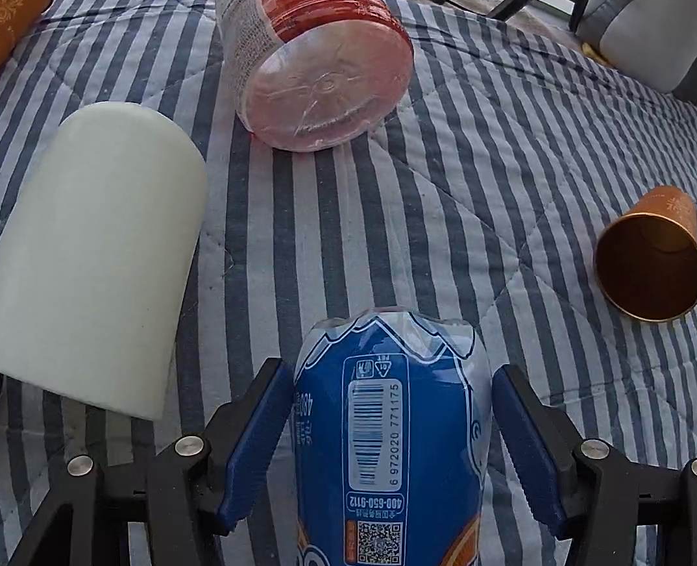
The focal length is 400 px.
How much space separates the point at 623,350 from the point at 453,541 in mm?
188

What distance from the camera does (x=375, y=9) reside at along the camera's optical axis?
14.0 cm

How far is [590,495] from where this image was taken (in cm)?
6.1

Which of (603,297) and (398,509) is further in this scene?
(603,297)

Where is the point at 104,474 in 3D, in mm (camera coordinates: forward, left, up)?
(73, 58, -45)

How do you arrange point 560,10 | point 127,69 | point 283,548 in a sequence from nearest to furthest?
point 283,548 < point 127,69 < point 560,10

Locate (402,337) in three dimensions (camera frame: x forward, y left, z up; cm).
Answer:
(11.1, -1.5, -1.5)

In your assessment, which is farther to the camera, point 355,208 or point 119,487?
point 355,208

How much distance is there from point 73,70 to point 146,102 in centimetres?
7.5

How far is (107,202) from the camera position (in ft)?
0.332

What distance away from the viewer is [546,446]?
0.077m

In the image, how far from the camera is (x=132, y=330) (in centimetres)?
10.1

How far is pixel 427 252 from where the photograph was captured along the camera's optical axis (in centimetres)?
19.9

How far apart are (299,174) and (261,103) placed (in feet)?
0.156

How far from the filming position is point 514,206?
0.224m

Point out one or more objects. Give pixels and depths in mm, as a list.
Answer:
- striped bed (456,183): 221 mm
- blue-labelled plastic drink bottle (391,475): 97 mm

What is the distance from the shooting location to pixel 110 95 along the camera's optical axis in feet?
0.614

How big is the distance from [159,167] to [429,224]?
0.136 meters
